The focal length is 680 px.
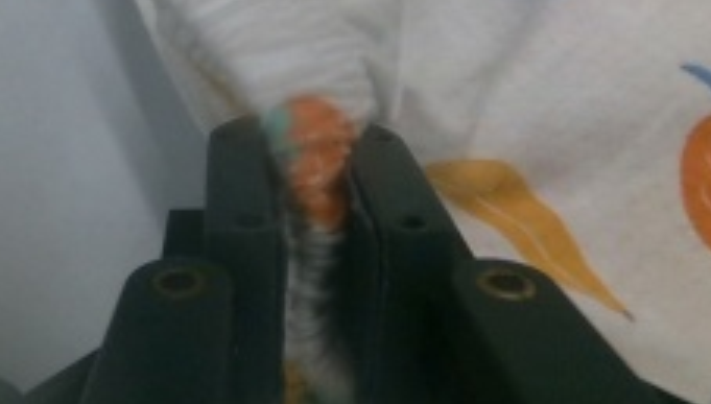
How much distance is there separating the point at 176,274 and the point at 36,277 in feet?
0.188

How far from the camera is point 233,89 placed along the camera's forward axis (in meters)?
0.093

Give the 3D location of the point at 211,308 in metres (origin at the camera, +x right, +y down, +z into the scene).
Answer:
(-0.014, 0.010, 0.064)

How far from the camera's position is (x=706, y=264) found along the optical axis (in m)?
0.114

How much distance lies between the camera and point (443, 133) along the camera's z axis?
0.114 meters

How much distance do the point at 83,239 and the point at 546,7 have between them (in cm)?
9.3

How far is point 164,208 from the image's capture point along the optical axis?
0.398 feet

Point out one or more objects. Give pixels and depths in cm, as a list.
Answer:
- cloth [577,26]: 13.0 cm

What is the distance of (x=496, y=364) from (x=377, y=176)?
0.098 feet

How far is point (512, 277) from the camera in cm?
7.4

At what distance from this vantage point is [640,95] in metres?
0.127

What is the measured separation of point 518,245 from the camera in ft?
0.359

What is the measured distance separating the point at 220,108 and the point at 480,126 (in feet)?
0.145

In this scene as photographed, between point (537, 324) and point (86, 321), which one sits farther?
point (86, 321)

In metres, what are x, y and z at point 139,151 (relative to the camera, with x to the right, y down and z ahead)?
(-0.040, -0.009, 0.123)

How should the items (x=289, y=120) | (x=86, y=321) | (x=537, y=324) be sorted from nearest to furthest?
(x=537, y=324), (x=289, y=120), (x=86, y=321)

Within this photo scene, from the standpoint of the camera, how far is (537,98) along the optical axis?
12.2cm

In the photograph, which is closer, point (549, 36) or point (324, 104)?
point (324, 104)
